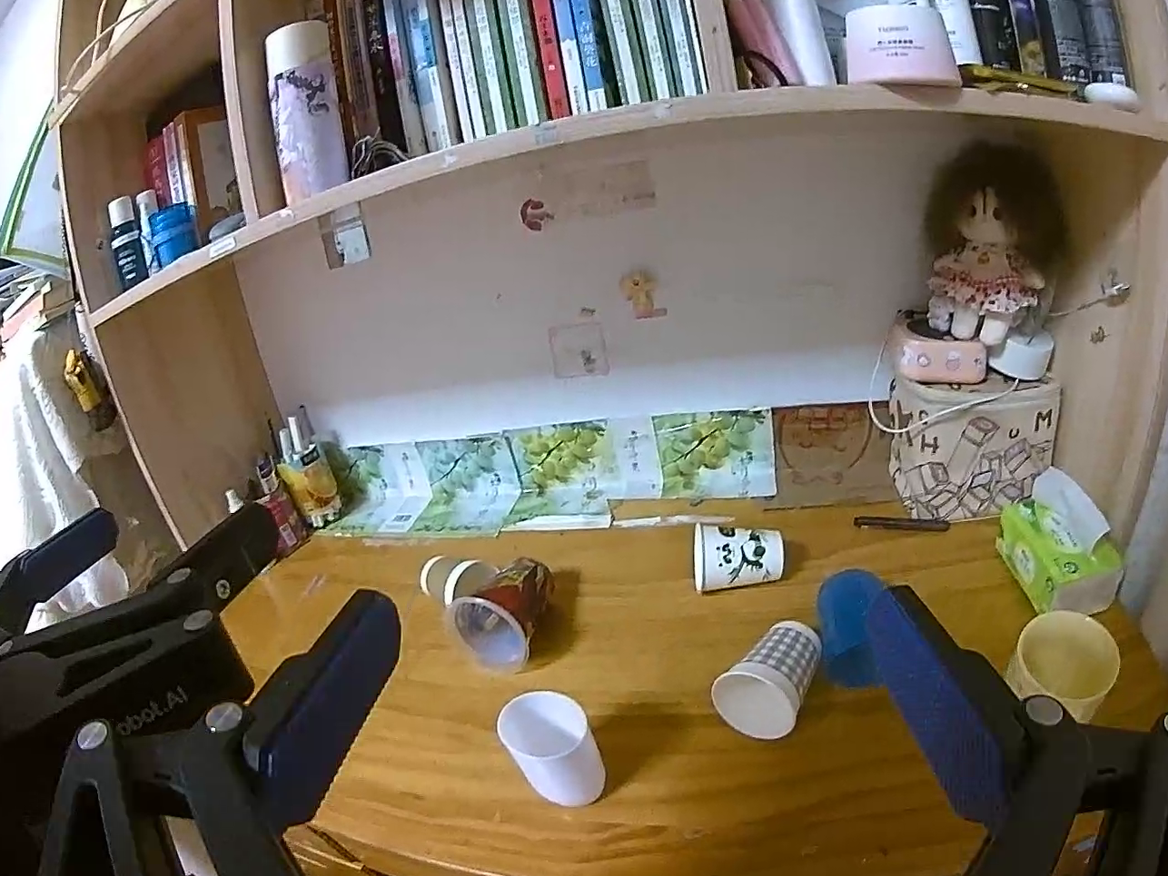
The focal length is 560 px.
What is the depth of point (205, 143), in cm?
50.1
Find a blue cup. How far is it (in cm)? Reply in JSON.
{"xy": [846, 598], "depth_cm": 45.1}
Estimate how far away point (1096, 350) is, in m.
0.428
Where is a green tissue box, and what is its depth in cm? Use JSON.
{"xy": [1058, 549], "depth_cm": 41.2}
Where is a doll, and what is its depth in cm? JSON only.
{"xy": [992, 217], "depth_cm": 47.0}
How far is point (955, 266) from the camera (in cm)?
52.6
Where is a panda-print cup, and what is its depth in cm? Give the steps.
Pixel: (729, 557)
Opposite edges: (739, 526), (739, 586)
Size in the image = 586 - 526 = 60 px
True size ≈ 6.0 cm
Depth = focal length * true size / size in the image = 560 * 6.0 / 60 = 56.0 cm
